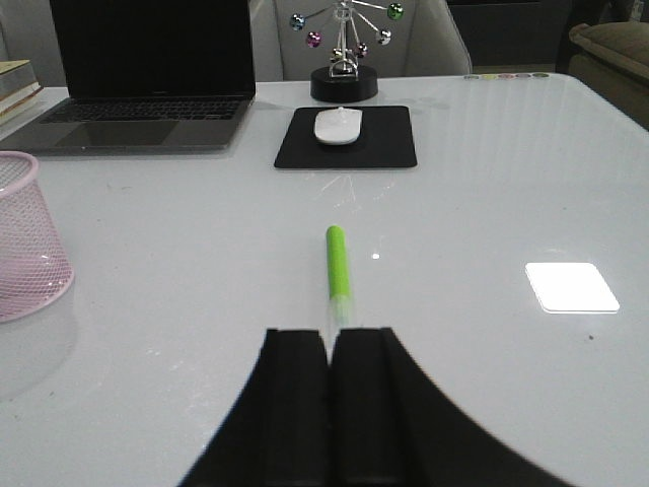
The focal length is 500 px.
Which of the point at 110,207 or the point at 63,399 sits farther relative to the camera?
the point at 110,207

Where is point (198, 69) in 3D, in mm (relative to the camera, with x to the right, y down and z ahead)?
(-191, -251, 777)

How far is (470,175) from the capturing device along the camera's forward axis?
0.535 m

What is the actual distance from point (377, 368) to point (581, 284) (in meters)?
0.331

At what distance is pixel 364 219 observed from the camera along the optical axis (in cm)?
46.7

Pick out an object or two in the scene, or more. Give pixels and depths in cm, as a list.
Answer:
- pink holder (29, 235): 35.7 cm
- green highlighter (339, 267): 39.1 cm

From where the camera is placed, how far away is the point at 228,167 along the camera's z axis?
22.77 inches

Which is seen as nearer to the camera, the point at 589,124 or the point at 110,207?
the point at 110,207

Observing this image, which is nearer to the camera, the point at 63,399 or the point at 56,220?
the point at 63,399

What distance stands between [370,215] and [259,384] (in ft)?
1.270

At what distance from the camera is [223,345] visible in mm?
338

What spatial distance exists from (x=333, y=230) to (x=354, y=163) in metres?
0.159

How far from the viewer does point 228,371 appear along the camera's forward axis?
318 mm

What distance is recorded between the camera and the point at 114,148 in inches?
24.55

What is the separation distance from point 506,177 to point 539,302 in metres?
0.203

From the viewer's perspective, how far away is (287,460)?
0.254ft

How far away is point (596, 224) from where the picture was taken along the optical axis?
1.457ft

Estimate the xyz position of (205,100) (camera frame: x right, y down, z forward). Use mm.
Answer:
(-176, -199, 762)
